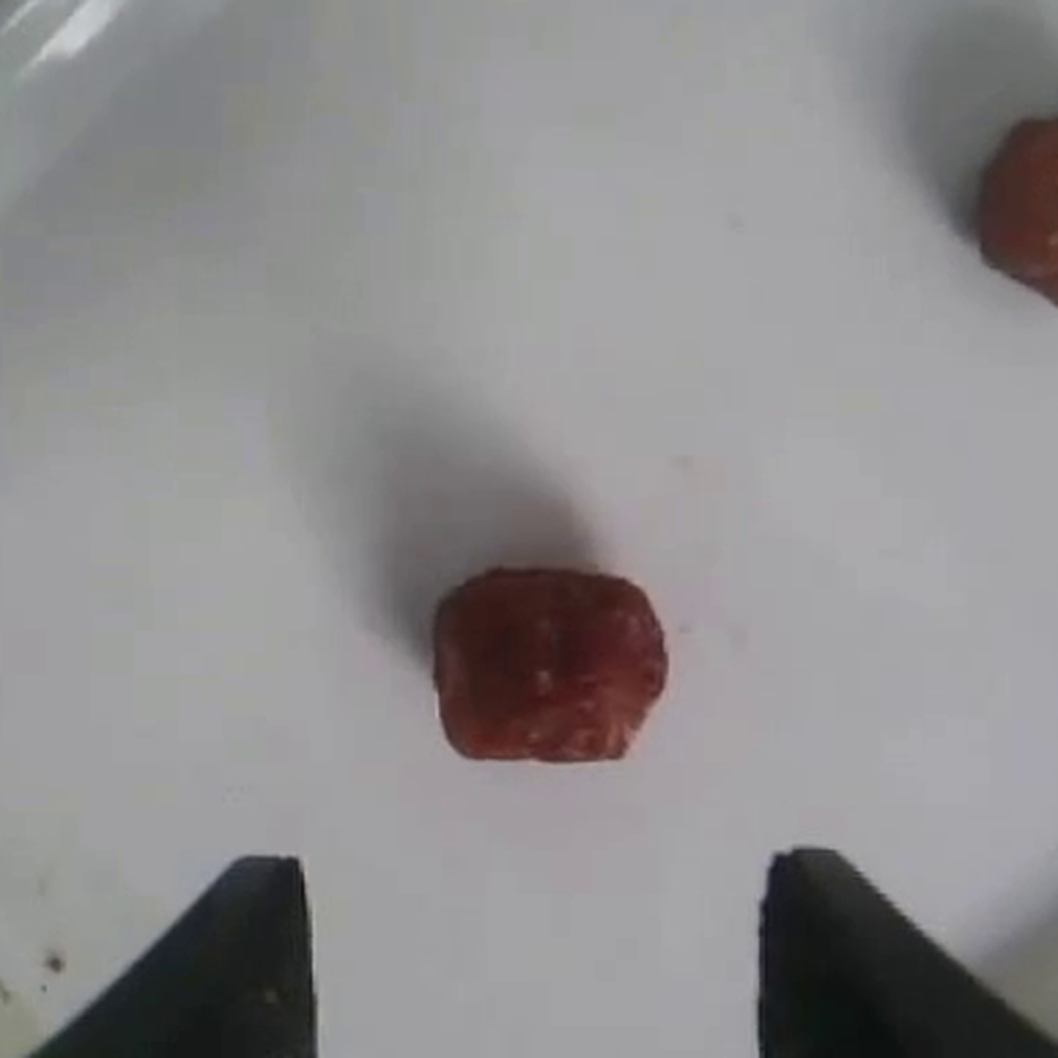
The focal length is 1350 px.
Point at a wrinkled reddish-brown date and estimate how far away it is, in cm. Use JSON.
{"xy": [549, 659], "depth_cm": 15.6}
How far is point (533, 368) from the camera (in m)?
0.18
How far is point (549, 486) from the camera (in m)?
0.18
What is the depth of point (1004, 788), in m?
0.18
